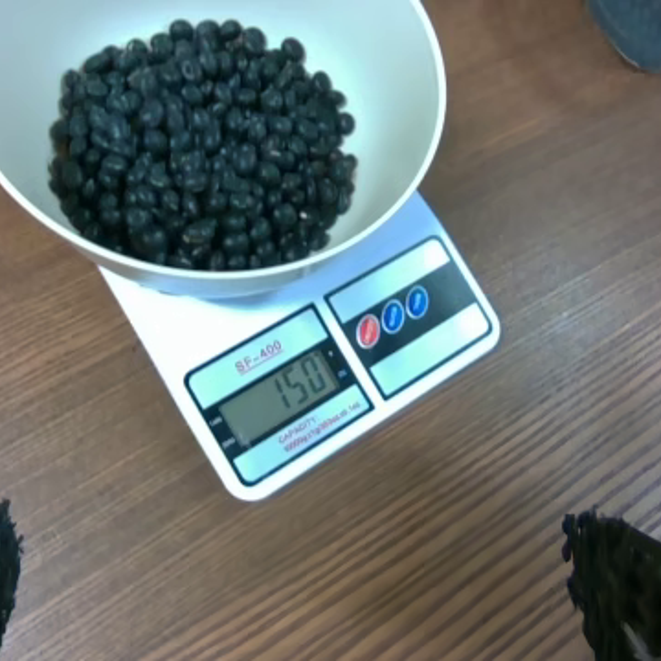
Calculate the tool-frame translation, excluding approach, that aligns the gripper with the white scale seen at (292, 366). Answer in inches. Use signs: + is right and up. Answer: -0.3, -2.3
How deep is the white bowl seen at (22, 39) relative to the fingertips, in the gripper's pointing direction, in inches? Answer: 7.0
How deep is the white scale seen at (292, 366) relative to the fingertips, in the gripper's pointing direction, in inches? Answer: 6.3
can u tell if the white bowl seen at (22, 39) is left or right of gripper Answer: left
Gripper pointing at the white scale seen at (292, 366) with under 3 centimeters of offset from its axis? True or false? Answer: false
